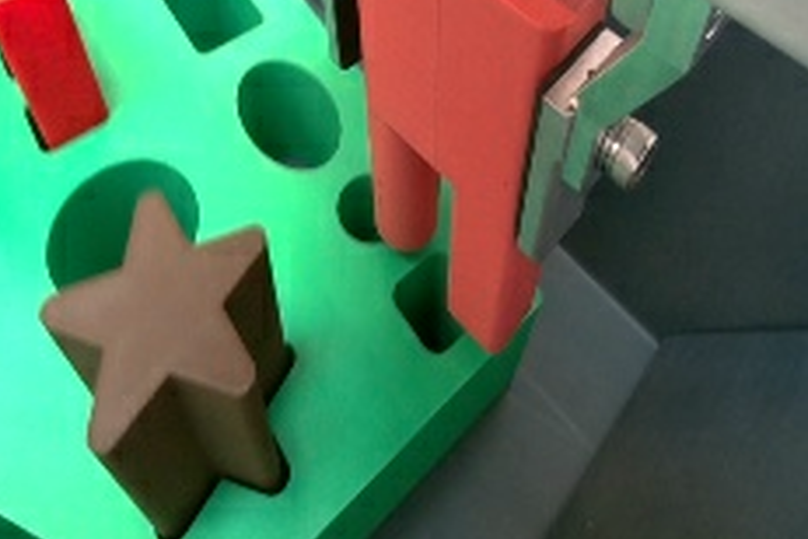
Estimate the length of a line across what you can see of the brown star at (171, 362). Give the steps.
True size ≈ 5.2 cm
Edge pixels: (91, 392), (279, 323)
Apparent size = √((279 - 91)² + (392 - 323)²) = 200 px
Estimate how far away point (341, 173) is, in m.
0.220
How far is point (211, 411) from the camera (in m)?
0.132
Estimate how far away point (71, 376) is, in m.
0.173
